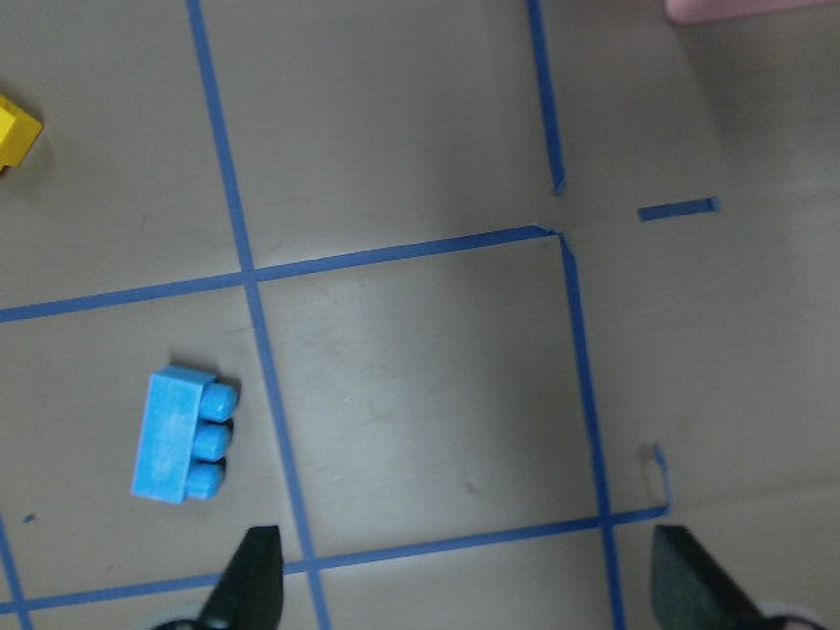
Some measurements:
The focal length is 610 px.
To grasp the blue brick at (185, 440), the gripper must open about 2.4 in.
